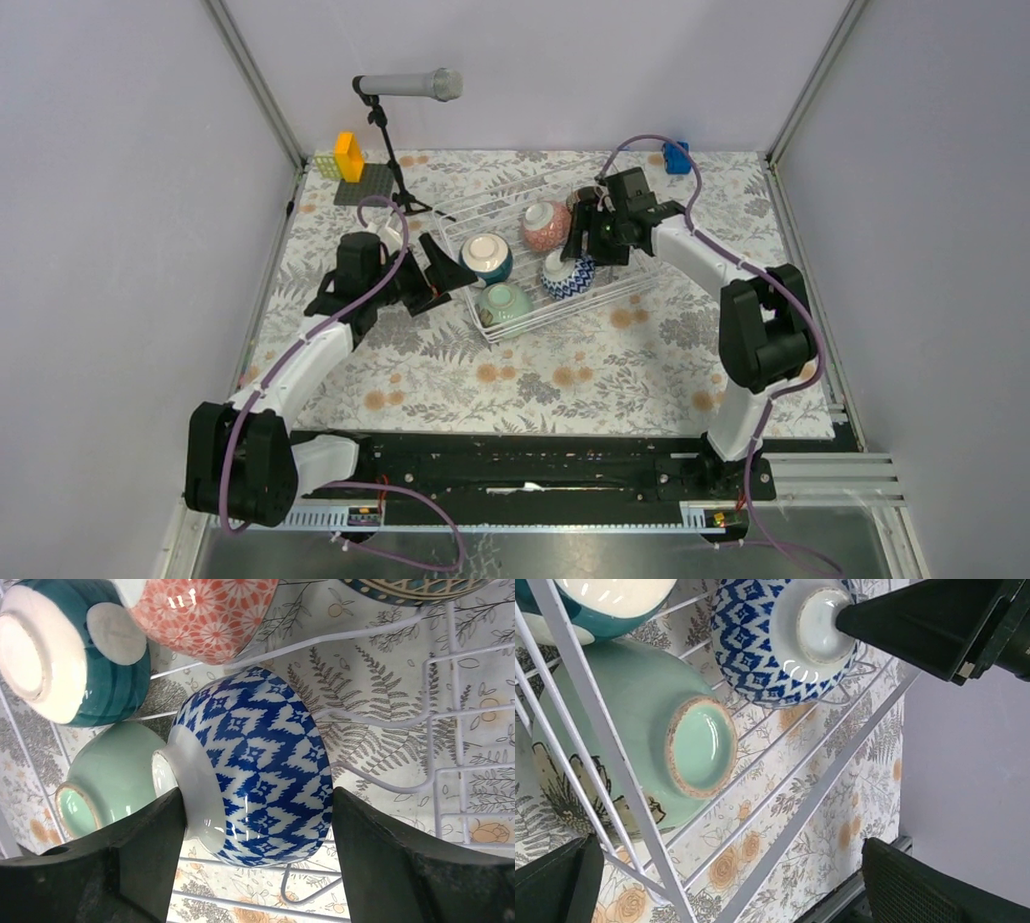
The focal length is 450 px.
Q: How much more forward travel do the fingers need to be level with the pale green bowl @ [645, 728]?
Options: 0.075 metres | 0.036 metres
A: 0.075 metres
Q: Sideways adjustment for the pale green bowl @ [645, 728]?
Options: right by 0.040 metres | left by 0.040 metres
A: left by 0.040 metres
